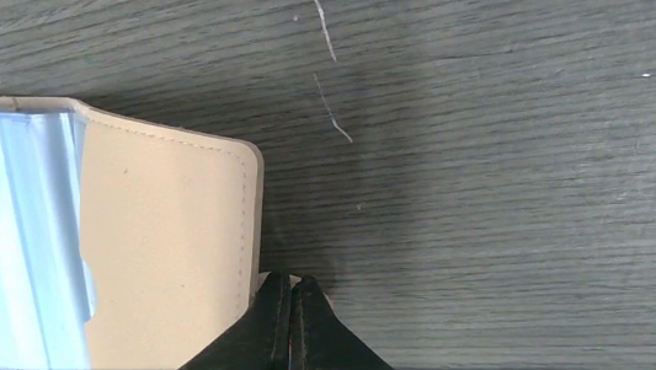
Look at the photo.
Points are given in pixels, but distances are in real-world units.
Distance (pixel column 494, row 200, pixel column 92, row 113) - 116 millimeters
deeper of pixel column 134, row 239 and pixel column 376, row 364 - pixel column 134, row 239
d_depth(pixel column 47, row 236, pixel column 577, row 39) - 36 millimeters
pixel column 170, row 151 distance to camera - 145 millimeters
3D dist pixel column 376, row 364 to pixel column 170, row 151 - 88 millimeters
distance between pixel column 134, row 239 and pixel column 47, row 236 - 32 millimeters
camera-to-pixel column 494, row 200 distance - 141 millimeters
